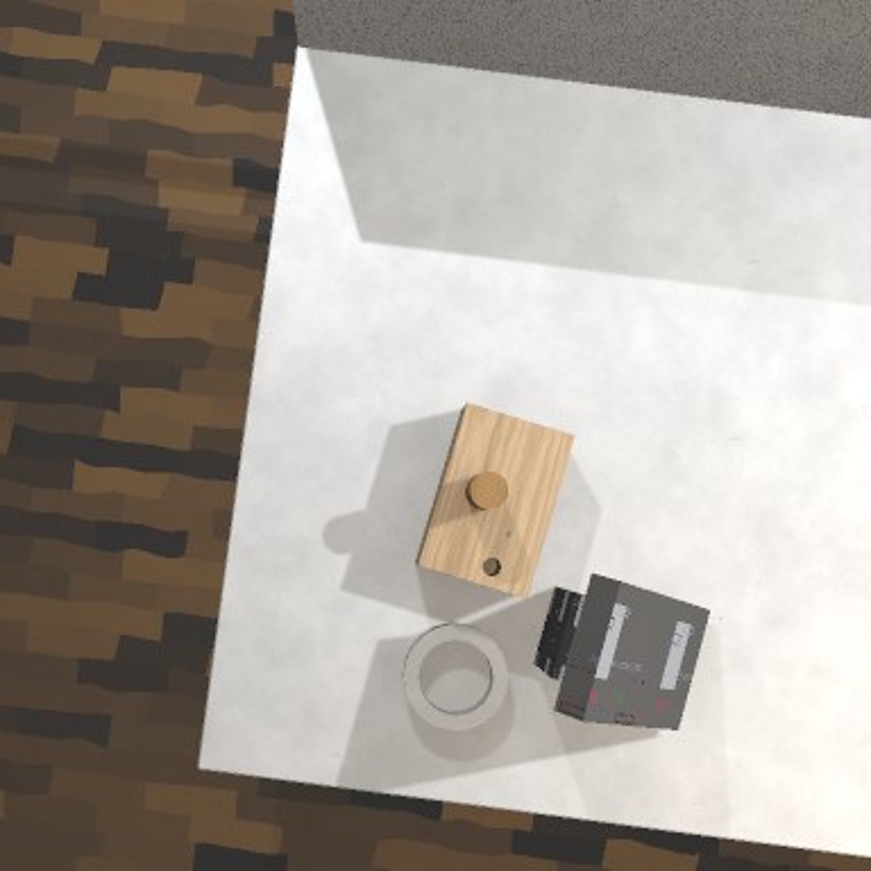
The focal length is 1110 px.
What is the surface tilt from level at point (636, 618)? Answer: 51°
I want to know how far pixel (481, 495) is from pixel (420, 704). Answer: 9.4 inches
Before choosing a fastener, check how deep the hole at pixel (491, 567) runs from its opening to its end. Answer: 1.4 inches
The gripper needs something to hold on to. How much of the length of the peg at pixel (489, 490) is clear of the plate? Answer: 2.1 inches
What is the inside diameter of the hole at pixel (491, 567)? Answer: 0.7 inches
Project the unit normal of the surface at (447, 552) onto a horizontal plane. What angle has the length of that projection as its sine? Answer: 0°
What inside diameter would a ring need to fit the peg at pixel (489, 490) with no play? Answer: 1.4 inches
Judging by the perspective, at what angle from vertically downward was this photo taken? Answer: 6°
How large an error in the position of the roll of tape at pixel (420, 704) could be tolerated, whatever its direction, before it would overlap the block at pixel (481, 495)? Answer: 1.8 inches
